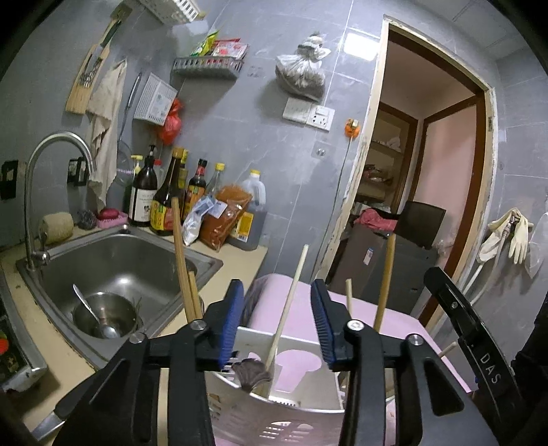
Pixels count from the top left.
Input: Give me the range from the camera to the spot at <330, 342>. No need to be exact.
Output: 3 inches
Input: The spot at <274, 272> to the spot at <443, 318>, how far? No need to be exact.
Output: 36 inches
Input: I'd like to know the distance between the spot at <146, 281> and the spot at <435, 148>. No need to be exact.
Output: 84 inches
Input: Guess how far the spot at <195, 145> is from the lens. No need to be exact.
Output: 28 inches
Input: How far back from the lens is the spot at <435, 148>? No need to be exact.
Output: 52 inches
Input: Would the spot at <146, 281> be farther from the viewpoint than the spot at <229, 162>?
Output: No
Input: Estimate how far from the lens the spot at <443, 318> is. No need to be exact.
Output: 30 inches
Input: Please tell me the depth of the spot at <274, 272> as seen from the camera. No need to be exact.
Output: 31 inches
